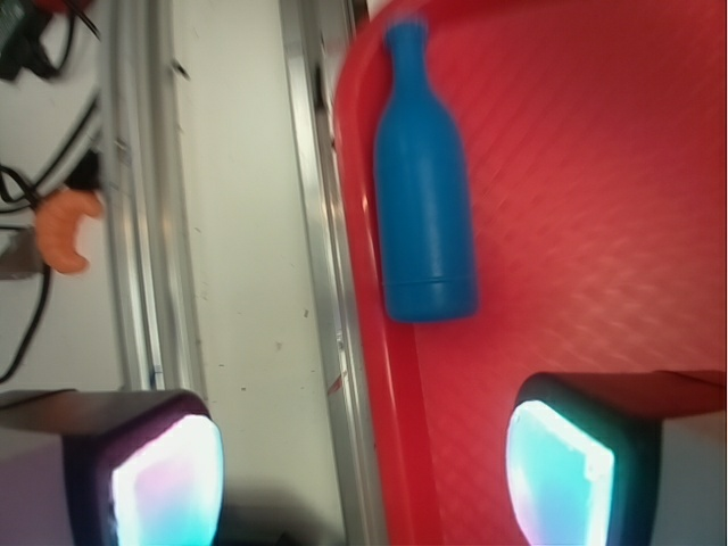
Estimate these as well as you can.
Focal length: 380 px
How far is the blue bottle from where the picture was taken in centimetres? 13.2
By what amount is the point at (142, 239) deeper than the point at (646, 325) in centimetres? 6.3
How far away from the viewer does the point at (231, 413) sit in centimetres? 18.6
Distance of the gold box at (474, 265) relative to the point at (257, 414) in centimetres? no gold box in this image
